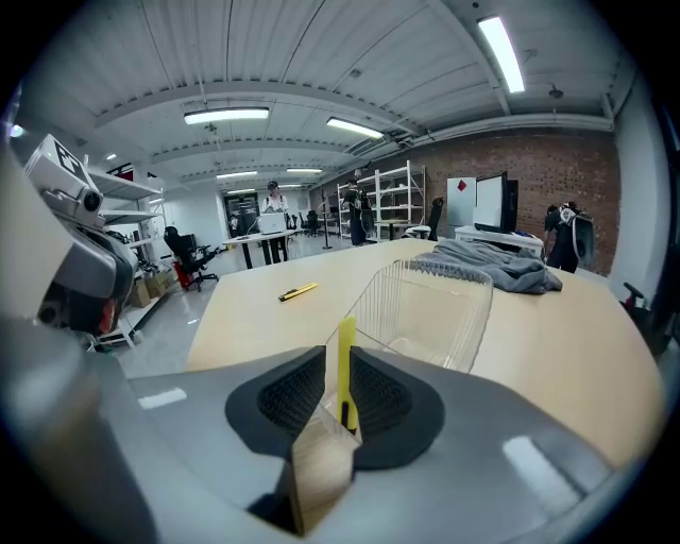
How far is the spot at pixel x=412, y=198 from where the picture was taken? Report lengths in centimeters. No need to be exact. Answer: 373
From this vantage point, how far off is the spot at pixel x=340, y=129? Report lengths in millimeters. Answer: 3030
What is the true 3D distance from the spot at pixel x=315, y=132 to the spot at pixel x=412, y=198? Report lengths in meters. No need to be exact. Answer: 2.92
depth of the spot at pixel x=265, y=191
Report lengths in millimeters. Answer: 5186
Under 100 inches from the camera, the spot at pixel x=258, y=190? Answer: no
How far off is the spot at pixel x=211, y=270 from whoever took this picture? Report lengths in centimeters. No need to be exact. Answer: 329
